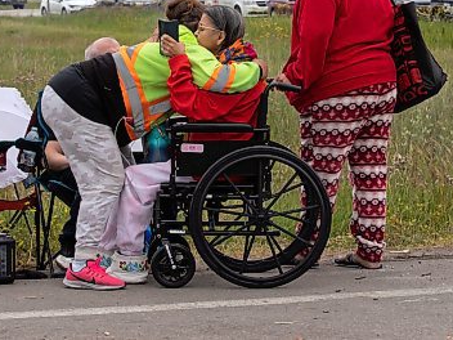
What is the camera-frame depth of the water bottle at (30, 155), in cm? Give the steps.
Edge pixels: (35, 126), (24, 172)
Real size across the line of sight ~ 26.6 cm
Size in the image = sqrt((35 - 24)**2 + (172 - 126)**2) = 47 px
Focal length ~ 1330 px
Distance from the camera = focal length * real size / size in the image = 1330 * 26.6 / 47 = 752.7 cm
